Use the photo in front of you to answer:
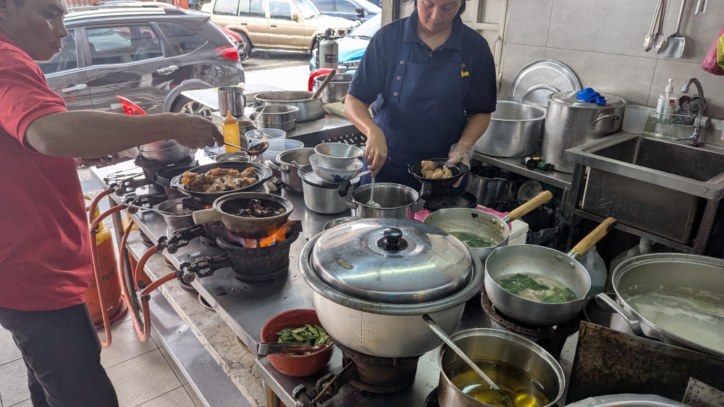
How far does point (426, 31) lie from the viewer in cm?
241

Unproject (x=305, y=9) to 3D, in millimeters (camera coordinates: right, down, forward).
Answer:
(-1520, -5264, 12070)

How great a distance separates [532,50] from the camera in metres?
3.76

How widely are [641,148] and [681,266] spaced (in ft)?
6.83

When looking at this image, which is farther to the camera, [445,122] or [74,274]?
[445,122]

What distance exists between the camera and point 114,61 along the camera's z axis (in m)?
5.53

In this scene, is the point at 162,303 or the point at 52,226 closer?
the point at 52,226

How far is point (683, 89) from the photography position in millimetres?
2844

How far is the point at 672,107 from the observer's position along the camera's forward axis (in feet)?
9.82

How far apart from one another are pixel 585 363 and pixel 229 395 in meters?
1.87

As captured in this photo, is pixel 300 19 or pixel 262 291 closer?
pixel 262 291

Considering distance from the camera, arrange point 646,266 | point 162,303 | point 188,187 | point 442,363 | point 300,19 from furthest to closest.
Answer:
point 300,19, point 162,303, point 188,187, point 646,266, point 442,363

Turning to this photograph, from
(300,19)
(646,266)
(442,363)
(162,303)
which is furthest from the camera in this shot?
(300,19)

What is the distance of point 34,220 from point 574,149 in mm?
2872

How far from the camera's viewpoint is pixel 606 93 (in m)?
3.37

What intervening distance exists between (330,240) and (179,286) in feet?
5.28

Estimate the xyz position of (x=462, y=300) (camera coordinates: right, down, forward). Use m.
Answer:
(0.24, 0.23, 1.07)

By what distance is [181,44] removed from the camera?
19.5 feet

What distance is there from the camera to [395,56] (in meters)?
2.46

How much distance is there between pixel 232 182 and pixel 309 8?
445 inches

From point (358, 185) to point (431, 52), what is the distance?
0.83 metres

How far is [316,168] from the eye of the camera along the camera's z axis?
2230mm

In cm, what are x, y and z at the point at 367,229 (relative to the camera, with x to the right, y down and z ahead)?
(2, 8, 128)
